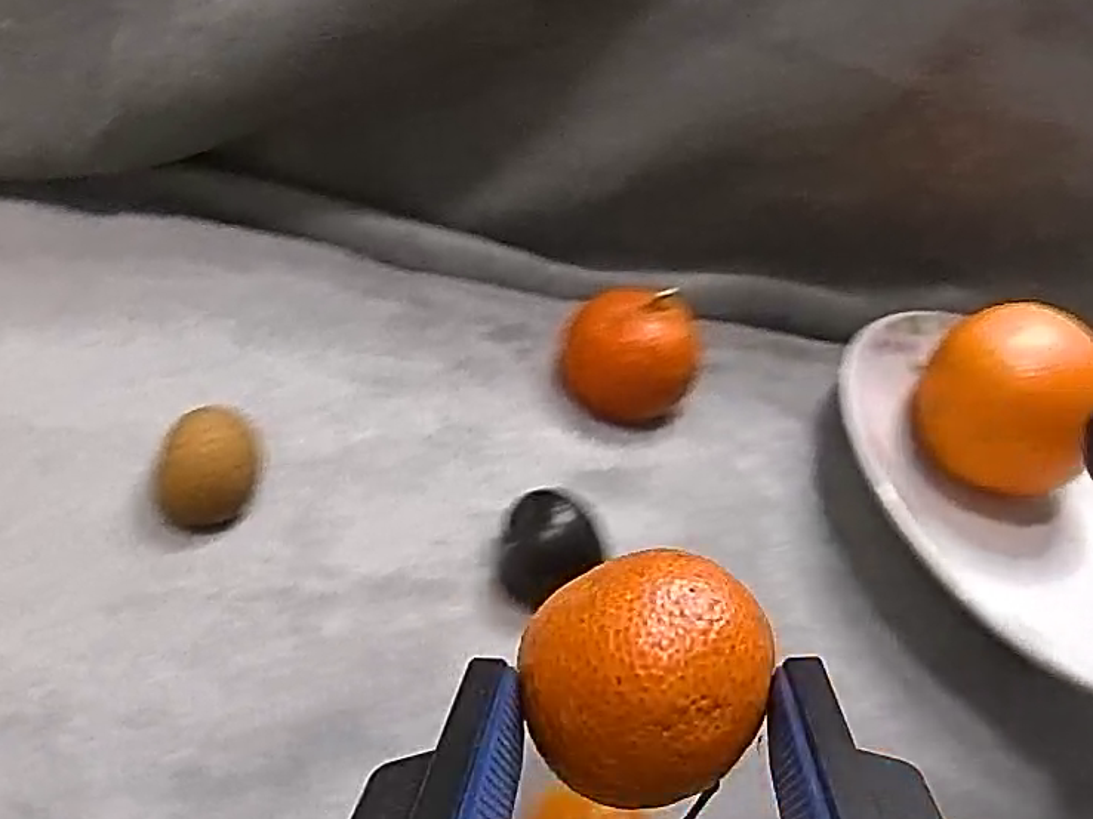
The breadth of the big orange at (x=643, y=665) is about 3 centimetres.
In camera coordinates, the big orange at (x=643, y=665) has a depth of 11 centimetres.
